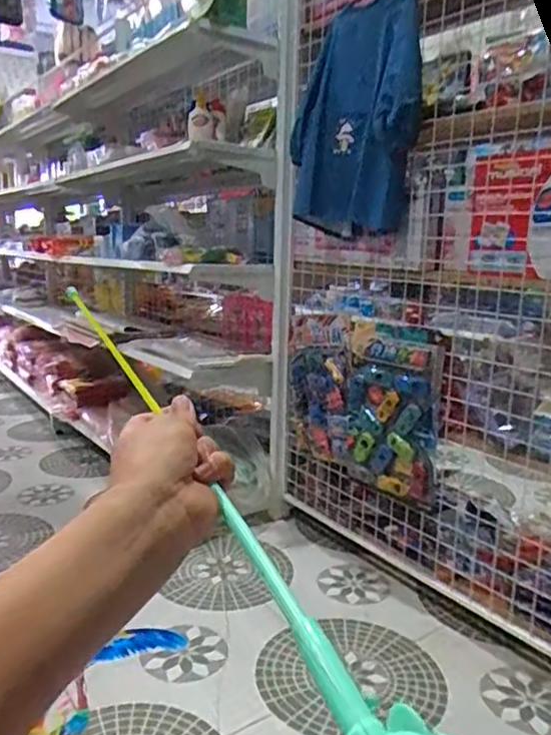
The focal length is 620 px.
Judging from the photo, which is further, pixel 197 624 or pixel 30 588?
pixel 197 624

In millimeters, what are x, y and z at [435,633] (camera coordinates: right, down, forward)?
(351, 586, 1381)

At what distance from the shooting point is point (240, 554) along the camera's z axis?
1752 mm

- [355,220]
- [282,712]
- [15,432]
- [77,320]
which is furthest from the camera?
[15,432]

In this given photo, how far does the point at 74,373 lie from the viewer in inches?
108.17

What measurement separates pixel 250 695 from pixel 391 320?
0.861 m

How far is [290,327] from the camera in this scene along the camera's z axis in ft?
5.841

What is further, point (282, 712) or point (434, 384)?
point (434, 384)

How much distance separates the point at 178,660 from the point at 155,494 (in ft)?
3.550

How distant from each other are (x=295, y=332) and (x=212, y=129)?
0.645 m

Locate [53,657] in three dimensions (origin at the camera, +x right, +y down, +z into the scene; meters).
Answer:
(-0.113, 0.147, 0.312)

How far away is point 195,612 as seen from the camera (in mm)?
1446

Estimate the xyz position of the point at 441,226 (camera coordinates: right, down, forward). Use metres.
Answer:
(0.360, -0.306, 1.363)

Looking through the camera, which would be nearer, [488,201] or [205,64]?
[488,201]

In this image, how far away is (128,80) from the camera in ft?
6.970

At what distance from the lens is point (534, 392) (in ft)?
4.006

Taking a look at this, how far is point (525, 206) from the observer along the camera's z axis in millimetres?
1193

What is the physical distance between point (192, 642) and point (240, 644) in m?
0.105

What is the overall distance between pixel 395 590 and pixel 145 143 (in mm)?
1886

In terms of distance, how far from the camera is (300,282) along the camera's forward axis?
5.805 ft

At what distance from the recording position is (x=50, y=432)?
2605 millimetres

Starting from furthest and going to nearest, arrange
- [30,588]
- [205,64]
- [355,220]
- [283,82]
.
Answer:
[205,64] > [283,82] > [355,220] > [30,588]

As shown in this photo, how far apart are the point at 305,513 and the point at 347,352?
21.53 inches
